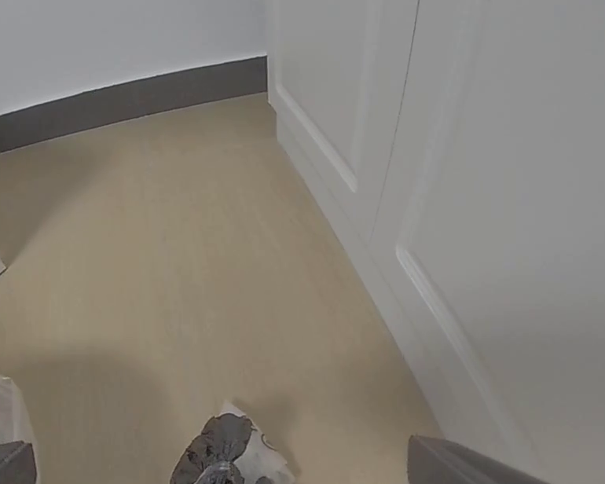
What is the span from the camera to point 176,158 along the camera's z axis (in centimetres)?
77.1

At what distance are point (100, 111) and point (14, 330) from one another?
552mm

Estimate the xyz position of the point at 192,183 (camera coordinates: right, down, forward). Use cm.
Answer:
(-19.9, -10.8, 72.0)

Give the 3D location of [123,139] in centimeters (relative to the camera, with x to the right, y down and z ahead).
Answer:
(-38.2, -22.7, 81.3)

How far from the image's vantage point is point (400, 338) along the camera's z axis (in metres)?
0.505

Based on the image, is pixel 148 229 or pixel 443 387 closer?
pixel 443 387

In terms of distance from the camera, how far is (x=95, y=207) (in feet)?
2.173

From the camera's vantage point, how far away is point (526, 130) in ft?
0.804

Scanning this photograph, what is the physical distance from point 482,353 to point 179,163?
2.059 ft

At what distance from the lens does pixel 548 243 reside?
25.1 centimetres

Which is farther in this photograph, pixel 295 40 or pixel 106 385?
pixel 295 40

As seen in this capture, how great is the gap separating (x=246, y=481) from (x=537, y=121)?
0.350 m

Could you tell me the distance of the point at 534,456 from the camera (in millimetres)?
285

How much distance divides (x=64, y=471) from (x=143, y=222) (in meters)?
0.406

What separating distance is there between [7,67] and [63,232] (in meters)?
0.405

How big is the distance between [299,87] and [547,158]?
431mm

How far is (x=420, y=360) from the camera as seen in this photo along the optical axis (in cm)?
46.2

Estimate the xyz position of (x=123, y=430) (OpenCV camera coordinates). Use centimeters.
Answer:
(-20.0, 22.1, 41.5)

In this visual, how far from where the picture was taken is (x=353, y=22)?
0.399m

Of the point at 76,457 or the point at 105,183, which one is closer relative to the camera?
the point at 76,457

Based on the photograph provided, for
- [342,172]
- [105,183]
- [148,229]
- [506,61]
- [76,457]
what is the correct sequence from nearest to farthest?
[506,61], [76,457], [342,172], [148,229], [105,183]

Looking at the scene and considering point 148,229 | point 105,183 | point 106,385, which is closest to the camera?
point 106,385

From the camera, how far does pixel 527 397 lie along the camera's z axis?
29.0 cm
